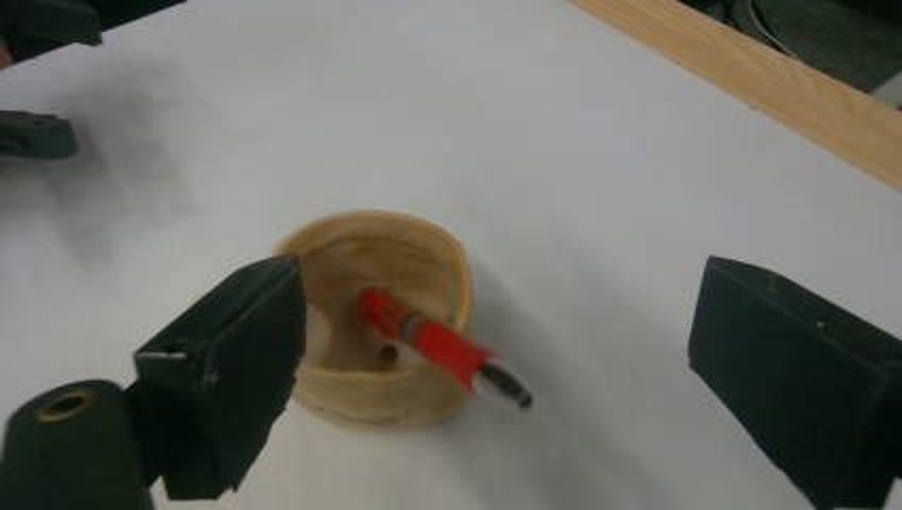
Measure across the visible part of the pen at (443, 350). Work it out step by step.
Actual size ≈ 1.2 cm
Endpoints: (435, 364), (455, 332)
Size in pixels = √((455 − 435)² + (364 − 332)²) = 38 px
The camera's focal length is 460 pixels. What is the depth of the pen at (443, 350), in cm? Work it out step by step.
Depth = focal length × actual size ÷ size in pixels = 460 × 1.2 ÷ 38 = 14.5 cm
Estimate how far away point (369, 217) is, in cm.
18.0
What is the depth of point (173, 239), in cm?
27.8
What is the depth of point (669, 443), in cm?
20.2
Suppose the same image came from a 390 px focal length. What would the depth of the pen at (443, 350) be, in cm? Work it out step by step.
Depth = focal length × actual size ÷ size in pixels = 390 × 1.2 ÷ 38 = 12.3 cm
